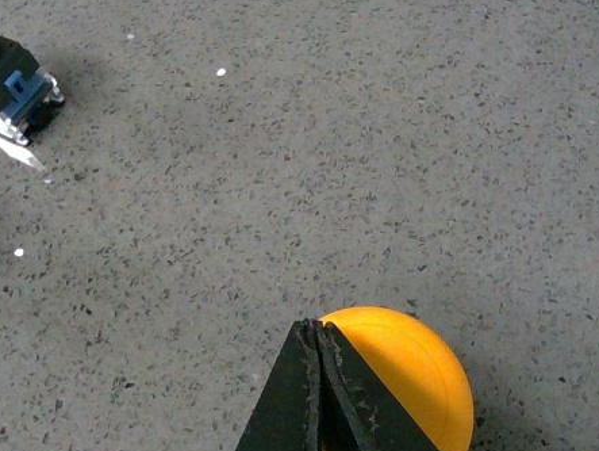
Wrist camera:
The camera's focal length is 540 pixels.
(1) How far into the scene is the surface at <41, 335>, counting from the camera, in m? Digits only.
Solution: 0.198
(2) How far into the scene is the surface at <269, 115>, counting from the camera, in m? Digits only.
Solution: 0.238
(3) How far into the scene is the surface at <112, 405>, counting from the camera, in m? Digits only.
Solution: 0.186
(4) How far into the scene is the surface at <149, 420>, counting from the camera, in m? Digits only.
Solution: 0.183
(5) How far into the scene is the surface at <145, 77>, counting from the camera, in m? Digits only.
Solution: 0.252
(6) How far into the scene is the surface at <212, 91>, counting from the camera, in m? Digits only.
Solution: 0.246
